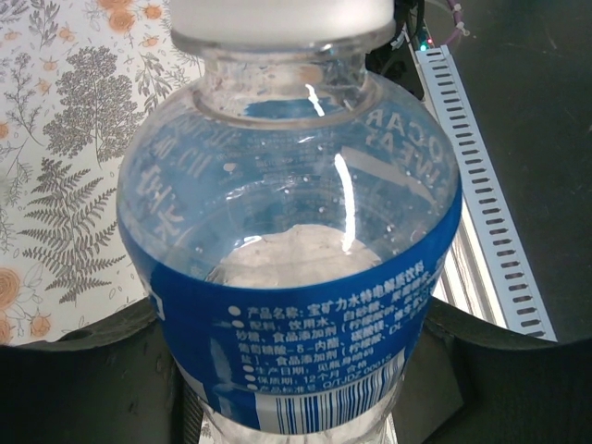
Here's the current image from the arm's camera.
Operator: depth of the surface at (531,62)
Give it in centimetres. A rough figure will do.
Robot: 42
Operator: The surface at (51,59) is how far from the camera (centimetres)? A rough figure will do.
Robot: 42
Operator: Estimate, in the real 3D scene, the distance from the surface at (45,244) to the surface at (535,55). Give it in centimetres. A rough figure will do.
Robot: 57
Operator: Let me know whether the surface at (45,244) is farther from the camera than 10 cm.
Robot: Yes.
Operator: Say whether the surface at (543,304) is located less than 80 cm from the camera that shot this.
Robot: Yes.
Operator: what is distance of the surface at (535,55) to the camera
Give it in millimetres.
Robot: 421
